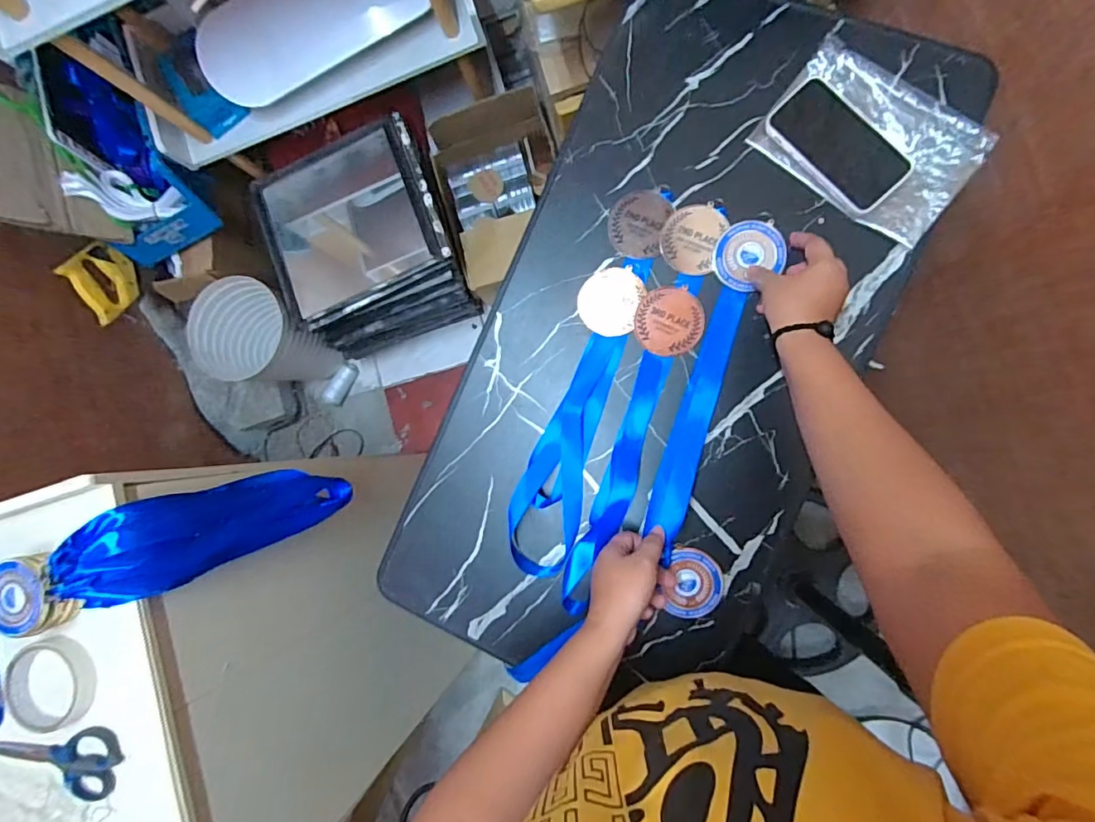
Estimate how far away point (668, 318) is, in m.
0.575
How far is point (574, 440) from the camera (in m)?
0.579
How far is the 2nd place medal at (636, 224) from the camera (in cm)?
58.5
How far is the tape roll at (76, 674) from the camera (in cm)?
54.4
